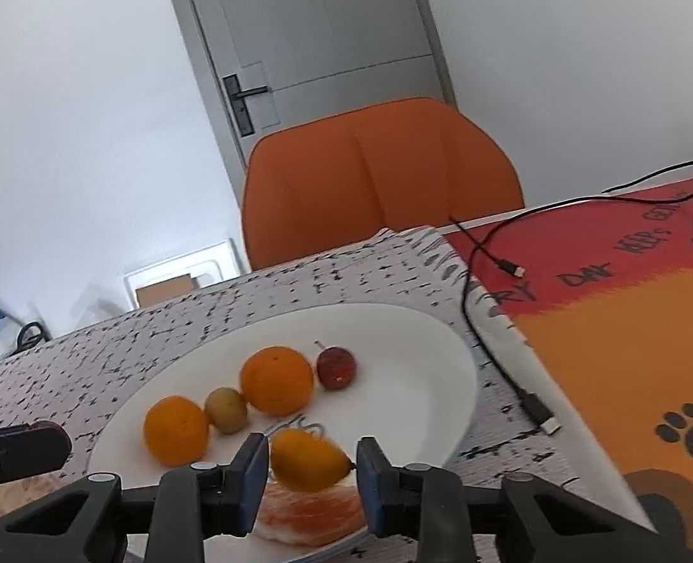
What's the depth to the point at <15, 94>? 144.3 cm
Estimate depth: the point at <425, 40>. 158.9 cm
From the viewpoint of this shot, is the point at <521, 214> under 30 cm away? No
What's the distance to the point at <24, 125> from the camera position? 149.2 cm
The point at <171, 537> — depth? 6.2 cm
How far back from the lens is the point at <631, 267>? 34.7 cm
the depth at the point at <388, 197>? 81.8 cm
